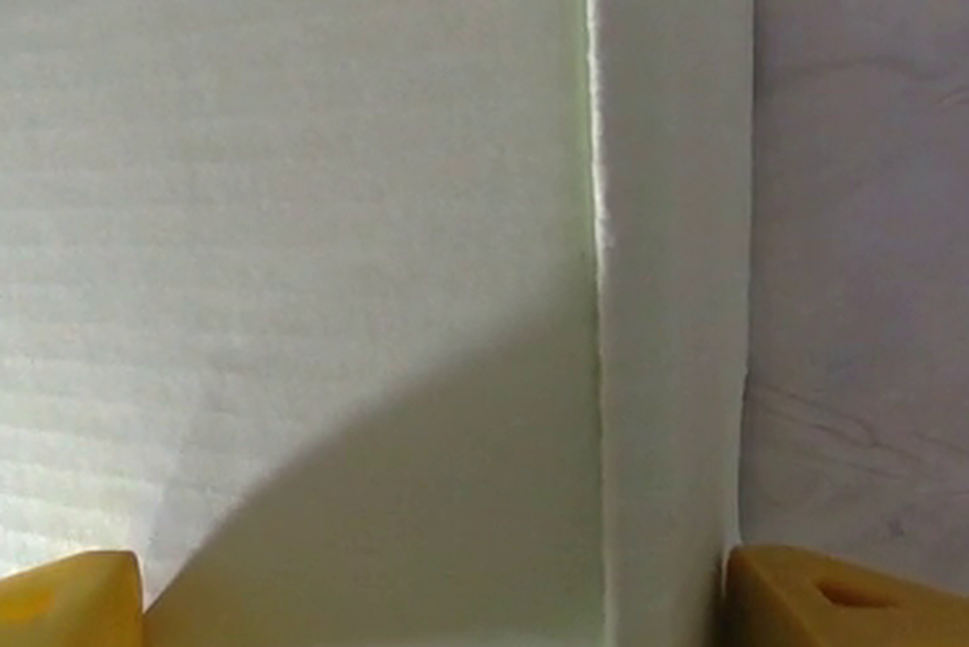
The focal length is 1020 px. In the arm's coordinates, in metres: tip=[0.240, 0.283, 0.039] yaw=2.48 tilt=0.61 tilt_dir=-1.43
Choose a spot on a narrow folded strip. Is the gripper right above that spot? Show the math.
Narrow folded strip: pixel (663, 115)
Where the gripper would land: (432, 606)
Gap right in the image ~ 0.023 m
Gap up in the image ~ 0.043 m
Image right, in the arm's axes = (cos(yaw), sin(yaw)) = (cos(2.48), sin(2.48)) = (-0.789, 0.614)
Image up, in the arm's axes = (-sin(yaw), cos(yaw)) = (-0.614, -0.789)
Move = gap right * image right + gap up * image up = 0.023 * (-0.789, 0.614) + 0.043 * (-0.614, -0.789) = (-0.045, -0.020) m
Target = tip + move = (0.240, 0.283) + (-0.045, -0.020) = (0.195, 0.263) m
Distance to move = sqrt((-0.045)**2 + (-0.020)**2) = 0.049 m
Lined up (within 0.02 m)? 0.049 >= 0.02, so no
